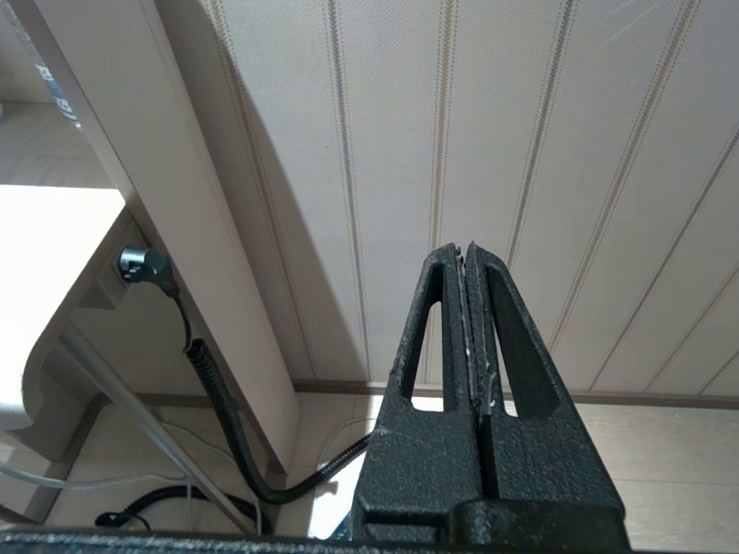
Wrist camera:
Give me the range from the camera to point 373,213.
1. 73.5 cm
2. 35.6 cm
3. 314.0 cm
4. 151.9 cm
1. 73.5 cm

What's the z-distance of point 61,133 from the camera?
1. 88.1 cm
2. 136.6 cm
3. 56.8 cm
3. 56.8 cm

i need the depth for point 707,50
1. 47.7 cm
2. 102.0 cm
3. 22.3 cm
1. 47.7 cm

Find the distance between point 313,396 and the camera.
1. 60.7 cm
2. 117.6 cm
2. 117.6 cm

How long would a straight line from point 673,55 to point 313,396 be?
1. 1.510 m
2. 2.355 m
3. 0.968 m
3. 0.968 m

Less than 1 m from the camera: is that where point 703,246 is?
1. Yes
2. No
1. Yes

